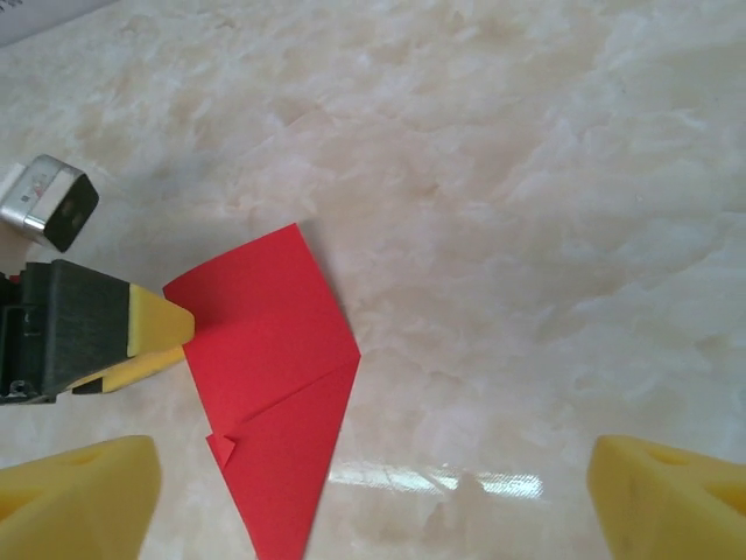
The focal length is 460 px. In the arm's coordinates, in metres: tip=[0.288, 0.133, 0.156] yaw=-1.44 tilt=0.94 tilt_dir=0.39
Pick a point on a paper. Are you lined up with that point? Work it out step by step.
Paper: pixel (273, 355)
Where the gripper would land if lowered straight down: (476, 482)
Offset right in the picture ≈ -0.113 m
Offset up in the picture ≈ 0.073 m
Picture right, in the arm's axes = (cos(yaw), sin(yaw)) = (cos(-1.44), sin(-1.44)) = (0.130, -0.991)
Picture up, in the arm's axes = (-sin(yaw), cos(yaw)) = (0.991, 0.130)
Move = offset right × picture right + offset up × picture up = -0.113 × (0.130, -0.991) + 0.073 × (0.991, 0.130) = (0.058, 0.121) m
Target = tip + move = (0.288, 0.133) + (0.058, 0.121) = (0.346, 0.254) m
Length of the move = √(0.058² + 0.121²) = 0.134 m
Lined up (within 0.02 m)? 0.134 ≥ 0.02, so no
